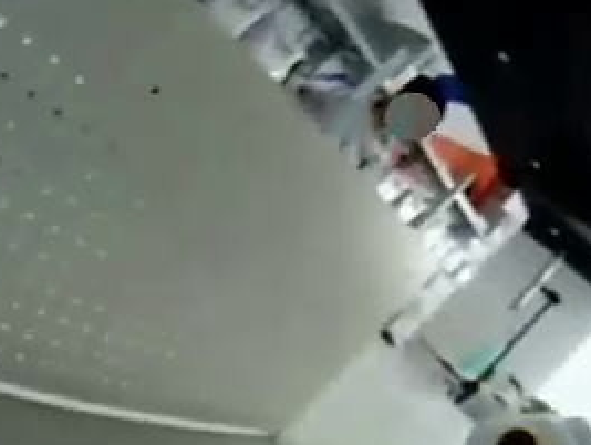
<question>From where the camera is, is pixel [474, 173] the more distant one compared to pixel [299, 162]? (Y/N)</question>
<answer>Y.</answer>
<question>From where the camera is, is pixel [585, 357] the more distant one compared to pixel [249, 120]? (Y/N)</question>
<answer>Y.</answer>
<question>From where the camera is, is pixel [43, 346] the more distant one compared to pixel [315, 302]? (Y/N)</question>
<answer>N.</answer>
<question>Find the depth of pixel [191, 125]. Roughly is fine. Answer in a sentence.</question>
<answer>Along the camera's viewing axis, pixel [191, 125] is 36 centimeters out.</answer>
